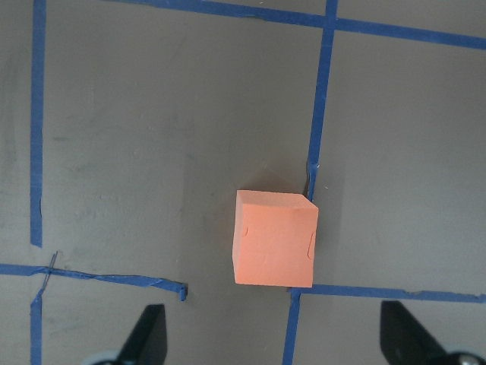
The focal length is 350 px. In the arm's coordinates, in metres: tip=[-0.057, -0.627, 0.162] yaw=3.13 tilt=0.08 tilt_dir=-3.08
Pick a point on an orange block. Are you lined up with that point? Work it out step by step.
Orange block: at (276, 223)
Where the gripper would land: (250, 247)
Gap right in the image ≈ 0.019 m
Gap up in the image ≈ 0.017 m
Image right, in the arm's axes = (cos(yaw), sin(yaw)) = (cos(3.13), sin(3.13)) = (-1.000, 0.012)
Image up, in the arm's axes = (-sin(yaw), cos(yaw)) = (-0.012, -1.000)
Move = gap right × image right + gap up × image up = 0.019 × (-1.000, 0.012) + 0.017 × (-0.012, -1.000) = (-0.019, -0.017) m
Goal = tip + move = (-0.057, -0.627) + (-0.019, -0.017) = (-0.076, -0.644) m
Length of the move = √((-0.019)² + (-0.017)²) = 0.025 m
Lined up (within 0.02 m)? 0.025 ≥ 0.02, so no
